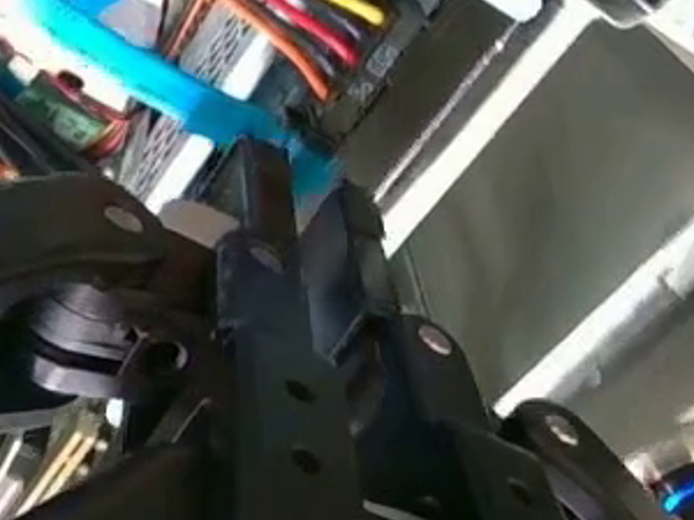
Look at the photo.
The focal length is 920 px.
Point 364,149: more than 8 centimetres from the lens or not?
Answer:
Yes
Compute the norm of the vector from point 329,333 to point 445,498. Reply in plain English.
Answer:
The segment joining point 329,333 and point 445,498 has a length of 4.1 centimetres.
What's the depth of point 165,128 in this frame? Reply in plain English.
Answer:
The image puts point 165,128 at a depth of 19.4 centimetres.
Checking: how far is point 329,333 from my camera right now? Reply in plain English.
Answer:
The range from the camera to point 329,333 is 13.3 centimetres.
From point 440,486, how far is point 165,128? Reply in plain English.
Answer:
Measured point to point, point 440,486 and point 165,128 are 11.9 centimetres apart.
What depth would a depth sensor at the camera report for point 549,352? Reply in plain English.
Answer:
The distance from the camera to point 549,352 comes out to 18.5 centimetres.
